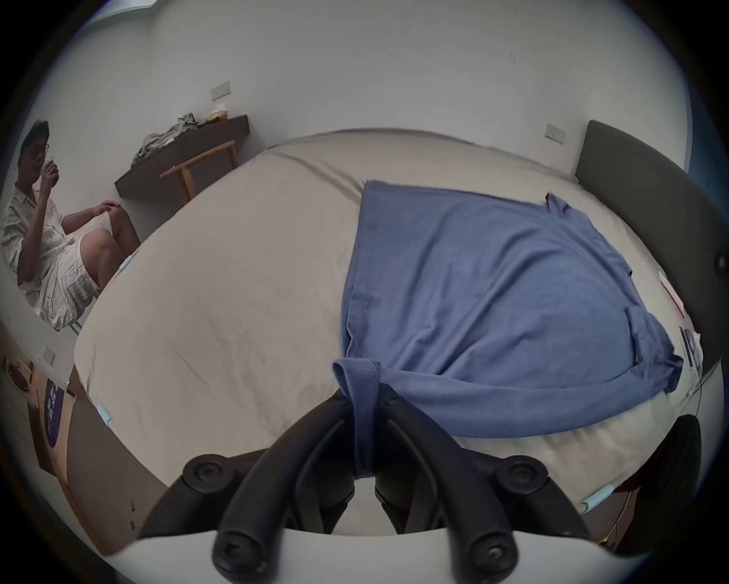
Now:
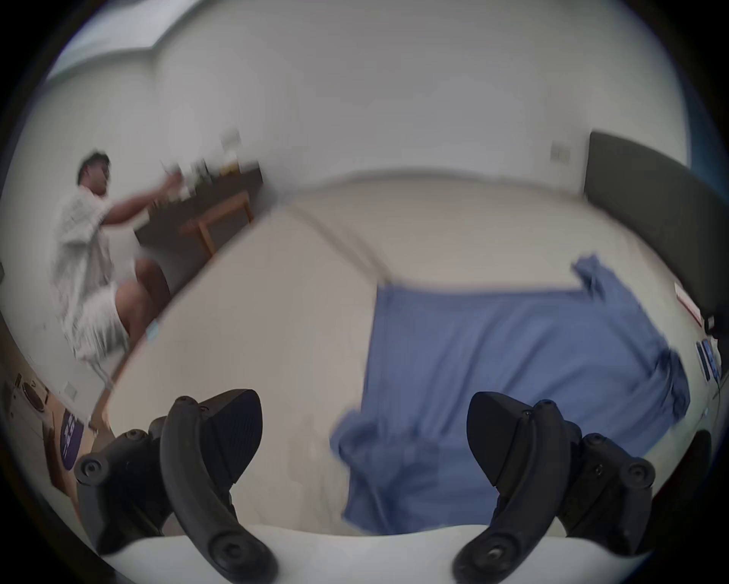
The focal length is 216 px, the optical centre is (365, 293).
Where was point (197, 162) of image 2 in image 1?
[184, 113]
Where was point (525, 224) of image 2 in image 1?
[512, 181]
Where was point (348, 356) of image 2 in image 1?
[324, 259]
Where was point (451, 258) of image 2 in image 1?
[436, 192]
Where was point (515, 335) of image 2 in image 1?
[500, 256]
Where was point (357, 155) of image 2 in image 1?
[348, 108]
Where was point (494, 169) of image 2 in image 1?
[487, 136]
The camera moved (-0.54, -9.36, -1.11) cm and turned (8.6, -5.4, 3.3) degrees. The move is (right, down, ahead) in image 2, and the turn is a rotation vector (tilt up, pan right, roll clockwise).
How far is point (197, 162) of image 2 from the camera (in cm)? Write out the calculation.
Match in image 1: (184, 113)
Lens distortion: too large to triangulate
Depth by eye ≈ 117.4 cm
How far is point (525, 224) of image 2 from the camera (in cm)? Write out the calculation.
Match in image 1: (512, 181)
Lens distortion: too large to triangulate
Depth by eye ≈ 58.0 cm
